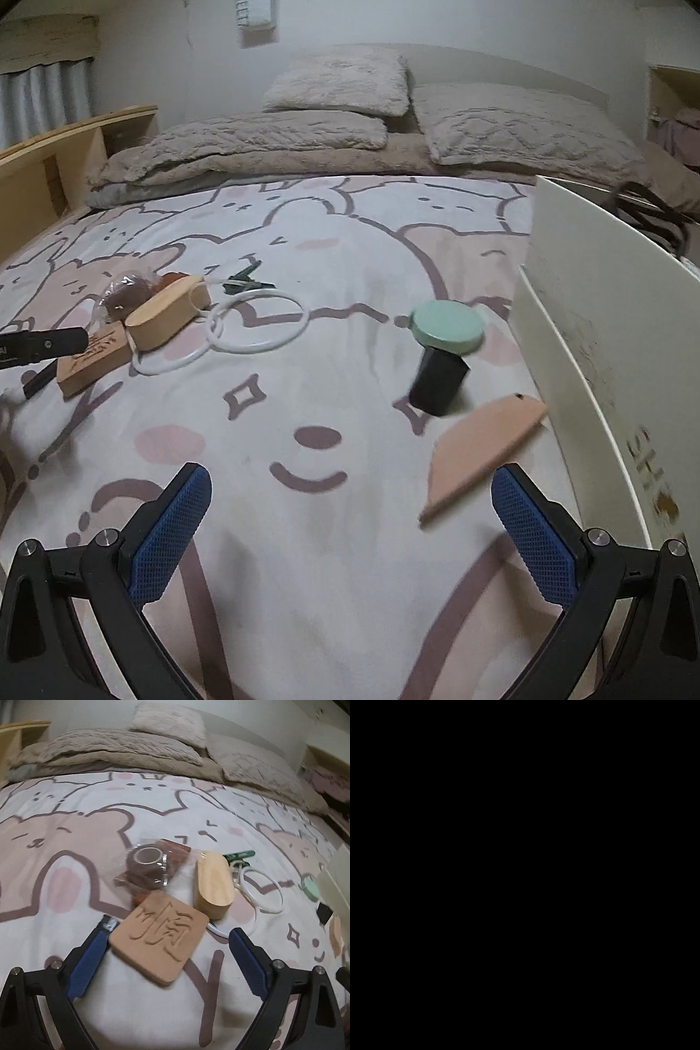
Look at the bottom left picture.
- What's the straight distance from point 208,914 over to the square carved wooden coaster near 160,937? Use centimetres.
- I get 5.5 centimetres.
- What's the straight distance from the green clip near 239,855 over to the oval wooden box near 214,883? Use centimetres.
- I get 8.5 centimetres.
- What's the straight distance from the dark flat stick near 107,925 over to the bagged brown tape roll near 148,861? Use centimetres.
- I get 7.1 centimetres.
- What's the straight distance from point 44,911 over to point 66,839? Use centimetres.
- I get 12.4 centimetres.
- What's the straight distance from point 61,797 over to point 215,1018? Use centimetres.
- I get 46.9 centimetres.
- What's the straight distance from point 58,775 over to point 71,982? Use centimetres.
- I get 67.3 centimetres.
